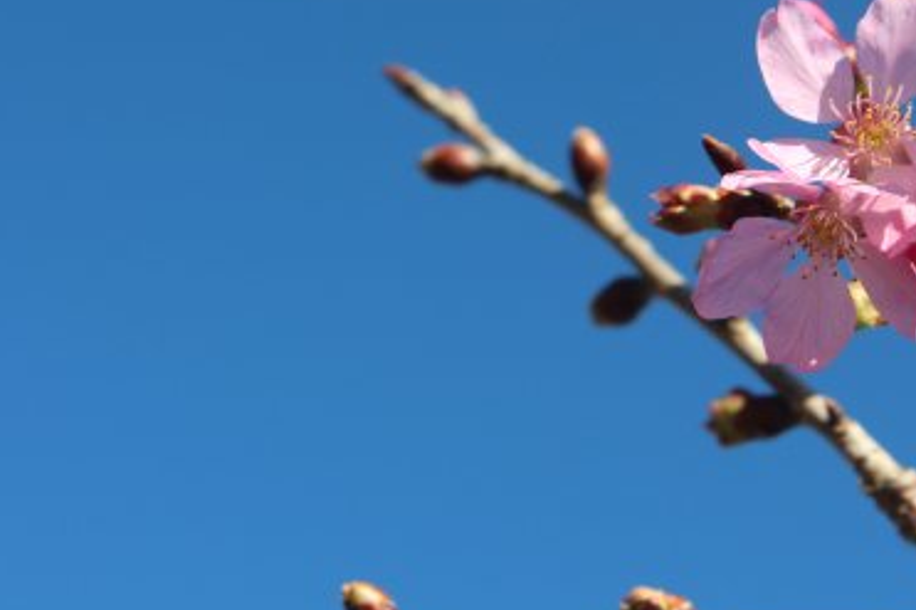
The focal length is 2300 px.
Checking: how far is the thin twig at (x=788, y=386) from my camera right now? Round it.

13 inches.

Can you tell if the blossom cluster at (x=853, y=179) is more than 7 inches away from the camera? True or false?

True.

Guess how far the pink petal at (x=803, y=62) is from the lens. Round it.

The camera is 11 inches from the pink petal at (x=803, y=62).

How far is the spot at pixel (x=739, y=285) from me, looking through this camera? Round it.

The camera is 10 inches from the spot at pixel (x=739, y=285).

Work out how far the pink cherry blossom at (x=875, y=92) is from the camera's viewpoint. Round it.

The camera is 11 inches from the pink cherry blossom at (x=875, y=92).

